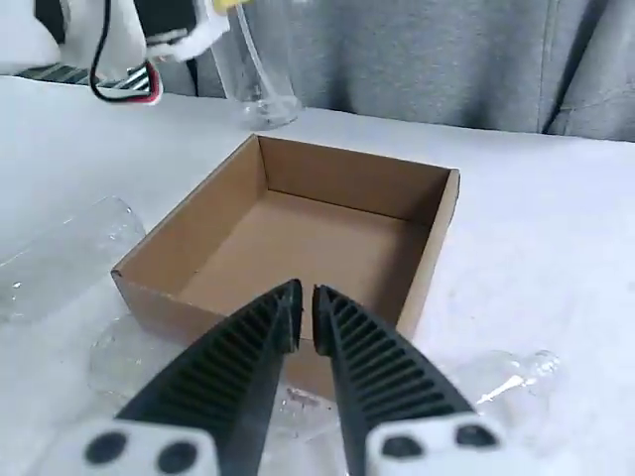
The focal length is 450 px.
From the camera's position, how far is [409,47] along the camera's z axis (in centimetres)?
38.2

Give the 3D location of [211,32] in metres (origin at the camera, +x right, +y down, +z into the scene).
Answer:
(-0.043, -0.076, 0.167)

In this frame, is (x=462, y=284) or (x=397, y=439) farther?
(x=462, y=284)

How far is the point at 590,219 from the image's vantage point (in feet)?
1.046

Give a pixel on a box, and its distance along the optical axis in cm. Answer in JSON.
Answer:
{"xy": [308, 248], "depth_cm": 30.5}

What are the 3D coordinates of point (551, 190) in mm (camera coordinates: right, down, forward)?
(171, -36, 343)

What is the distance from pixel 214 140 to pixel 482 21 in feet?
0.841

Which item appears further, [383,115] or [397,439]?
[383,115]

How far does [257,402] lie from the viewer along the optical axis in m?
0.100

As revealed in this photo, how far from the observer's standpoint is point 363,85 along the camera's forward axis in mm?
422

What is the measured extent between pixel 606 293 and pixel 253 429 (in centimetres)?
25.4

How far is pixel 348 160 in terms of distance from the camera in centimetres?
30.3

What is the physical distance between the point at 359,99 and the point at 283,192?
0.148m

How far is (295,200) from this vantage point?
0.341 metres

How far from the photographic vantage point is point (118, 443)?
7.1 centimetres

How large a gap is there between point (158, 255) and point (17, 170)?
246mm

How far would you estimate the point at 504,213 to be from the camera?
0.326 meters
